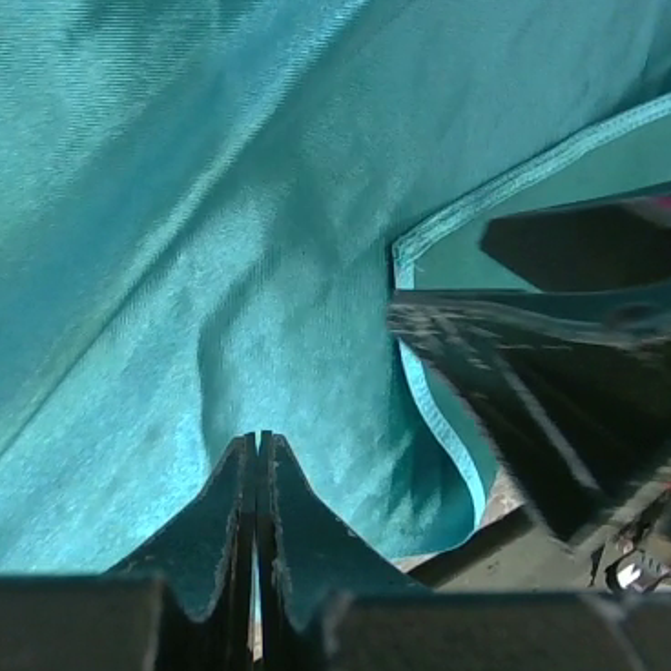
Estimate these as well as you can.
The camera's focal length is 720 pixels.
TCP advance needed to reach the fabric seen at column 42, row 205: 4.4 centimetres
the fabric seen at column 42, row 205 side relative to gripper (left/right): Left
